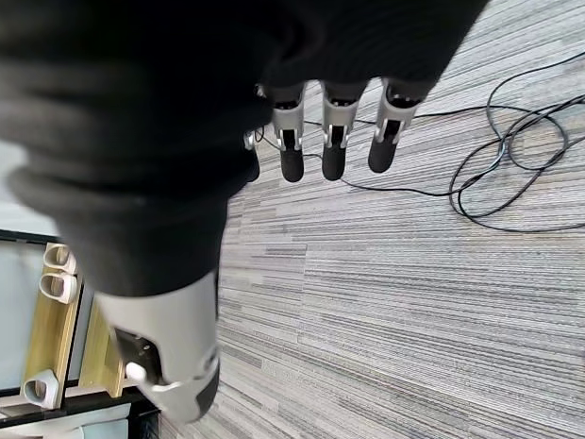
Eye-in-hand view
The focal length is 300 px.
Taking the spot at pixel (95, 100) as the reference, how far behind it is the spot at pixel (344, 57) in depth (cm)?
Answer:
3.1 cm
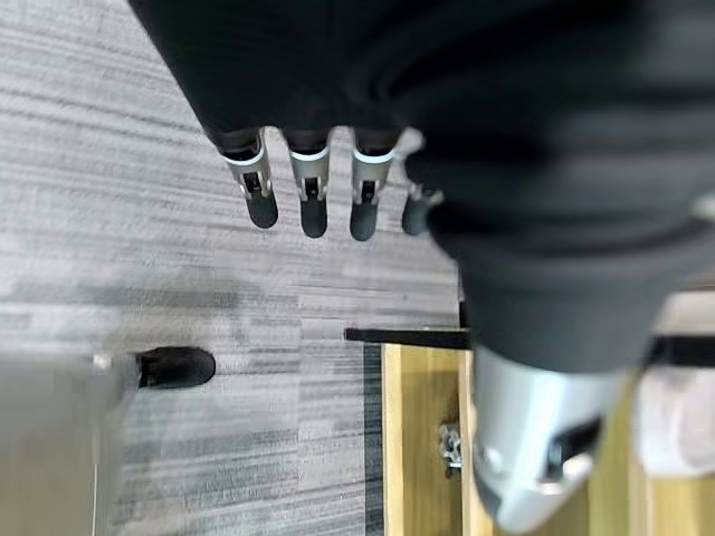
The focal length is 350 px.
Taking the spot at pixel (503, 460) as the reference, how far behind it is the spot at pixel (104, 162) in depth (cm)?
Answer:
40.8 cm
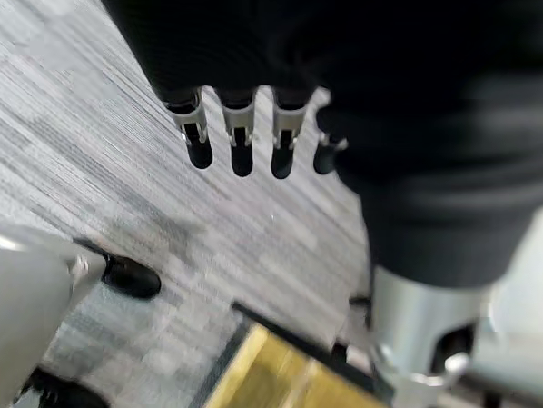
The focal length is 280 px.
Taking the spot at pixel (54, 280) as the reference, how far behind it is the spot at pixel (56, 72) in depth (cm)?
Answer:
33.3 cm
